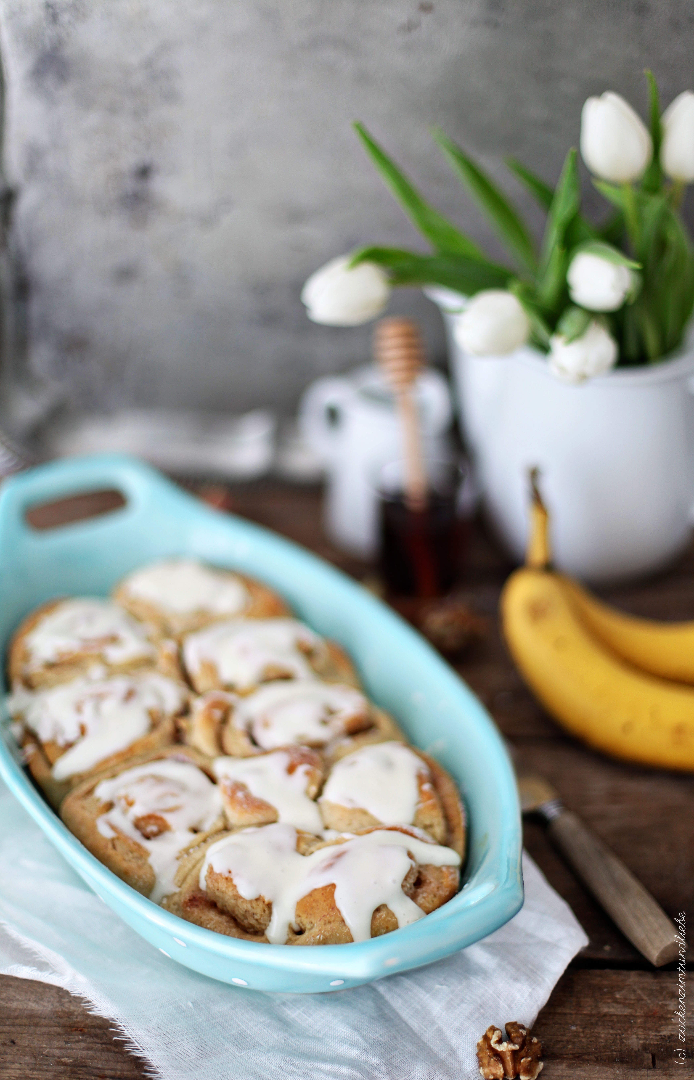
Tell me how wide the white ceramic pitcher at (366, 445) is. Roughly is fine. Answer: 8 centimeters.
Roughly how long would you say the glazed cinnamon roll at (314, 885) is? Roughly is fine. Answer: 10 centimeters.
